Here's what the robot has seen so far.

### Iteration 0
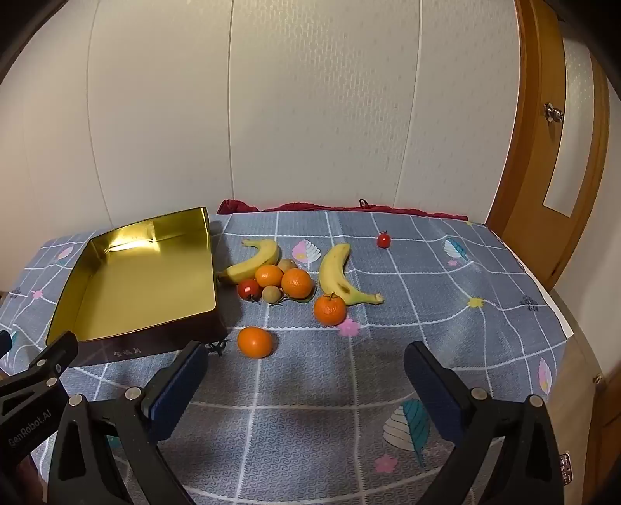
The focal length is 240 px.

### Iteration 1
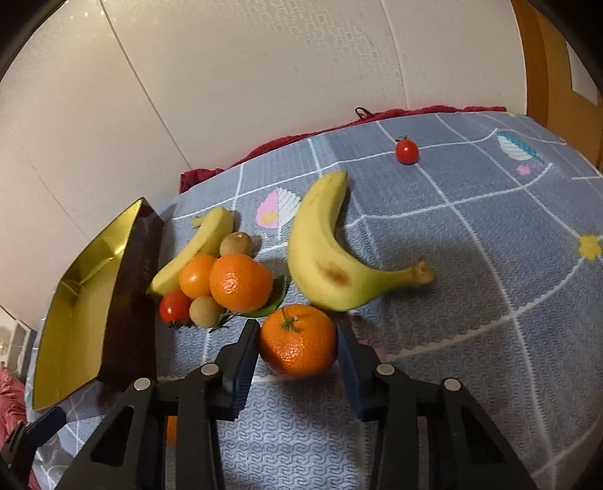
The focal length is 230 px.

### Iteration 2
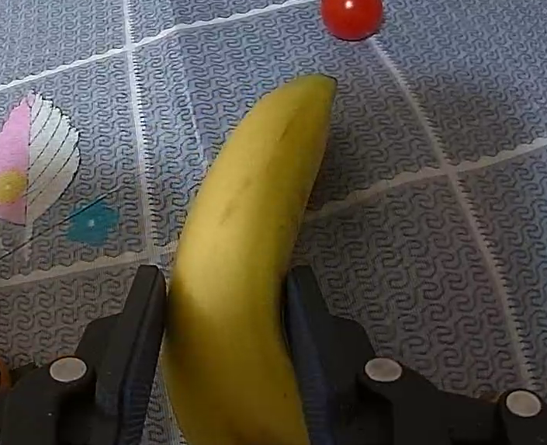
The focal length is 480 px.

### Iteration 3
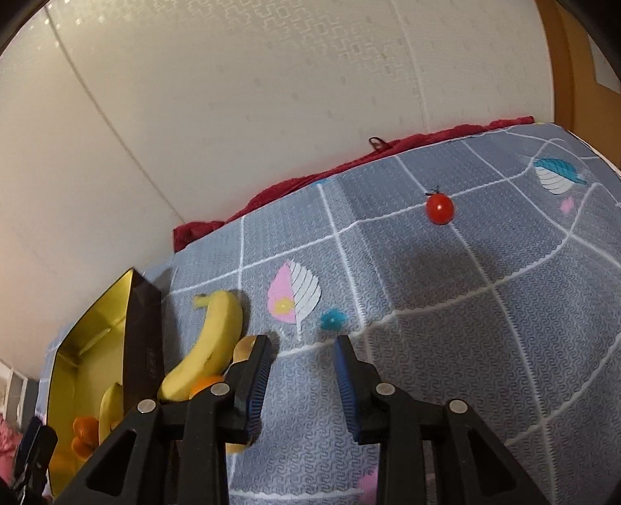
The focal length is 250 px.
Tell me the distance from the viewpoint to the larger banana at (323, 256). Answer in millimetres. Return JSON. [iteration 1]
{"value_mm": 133}
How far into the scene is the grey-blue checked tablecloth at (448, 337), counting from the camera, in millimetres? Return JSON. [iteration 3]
{"value_mm": 134}
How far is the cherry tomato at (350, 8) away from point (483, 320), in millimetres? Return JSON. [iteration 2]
{"value_mm": 126}
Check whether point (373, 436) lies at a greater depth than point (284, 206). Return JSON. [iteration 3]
{"value": false}
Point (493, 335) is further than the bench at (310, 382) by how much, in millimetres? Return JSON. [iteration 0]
{"value_mm": 39}
